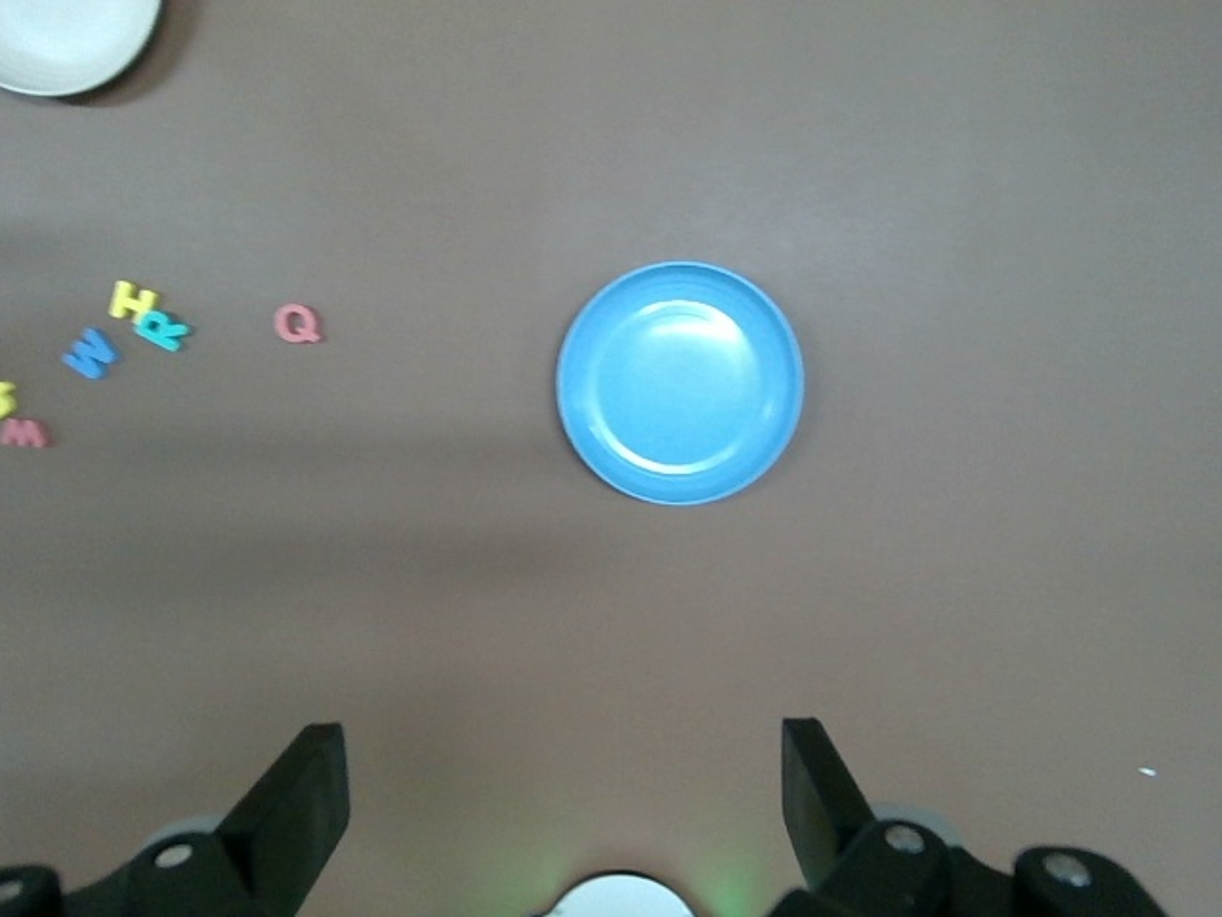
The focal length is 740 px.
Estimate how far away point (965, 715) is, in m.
0.673
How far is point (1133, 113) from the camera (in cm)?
57.6
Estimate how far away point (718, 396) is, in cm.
61.7
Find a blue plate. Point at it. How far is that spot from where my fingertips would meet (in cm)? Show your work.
Where the fingertips would meet: at (566, 730), depth ≈ 16.4 cm
Blue plate: at (680, 362), depth ≈ 61.3 cm
Forward = object depth - fingertip depth = 61.3 - 16.4 = 44.9 cm
Right of the fingertips ≈ 6.5 cm
Down from the fingertips ≈ -14.2 cm
Distance = sqrt(forward^2 + right^2 + down^2) = sqrt(44.9^2 + 6.5^2 + (-14.2)^2) = 47.5 cm
